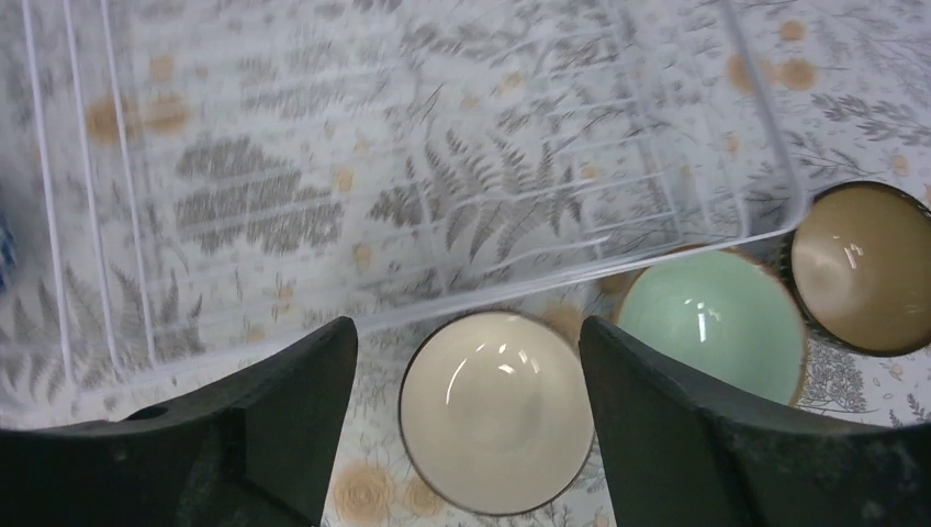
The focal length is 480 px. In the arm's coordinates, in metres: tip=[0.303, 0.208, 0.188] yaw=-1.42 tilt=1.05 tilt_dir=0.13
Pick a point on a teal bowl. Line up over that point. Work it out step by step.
Teal bowl: pixel (706, 307)
Going straight down, the gripper lands at: (459, 340)
Offset right in the picture: about 0.171 m
Offset up in the picture: about 0.022 m
Picture right, in the arm's axes = (cos(yaw), sin(yaw)) = (cos(-1.42), sin(-1.42)) = (0.150, -0.989)
Picture up, in the arm's axes = (-sin(yaw), cos(yaw)) = (0.989, 0.150)
Move = offset right * picture right + offset up * picture up = 0.171 * (0.150, -0.989) + 0.022 * (0.989, 0.150) = (0.047, -0.166) m
New position = tip + move = (0.303, 0.208) + (0.047, -0.166) = (0.350, 0.042) m
Distance to move = sqrt(0.047^2 + (-0.166)^2) = 0.173 m
Already lined up (within 0.02 m)? 0.173 >= 0.02, so no
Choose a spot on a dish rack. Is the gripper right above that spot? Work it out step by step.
Dish rack: pixel (385, 161)
Going straight down, the gripper lands at: (459, 340)
Offset right in the picture: about -0.055 m
Offset up in the picture: about 0.132 m
Picture right, in the arm's axes = (cos(yaw), sin(yaw)) = (cos(-1.42), sin(-1.42)) = (0.150, -0.989)
Picture up, in the arm's axes = (-sin(yaw), cos(yaw)) = (0.989, 0.150)
Move = offset right * picture right + offset up * picture up = -0.055 * (0.150, -0.989) + 0.132 * (0.989, 0.150) = (0.122, 0.074) m
New position = tip + move = (0.303, 0.208) + (0.122, 0.074) = (0.425, 0.282) m
Distance to move = sqrt(0.122^2 + 0.074^2) = 0.143 m
Lined up (within 0.02 m)? 0.143 >= 0.02, so no
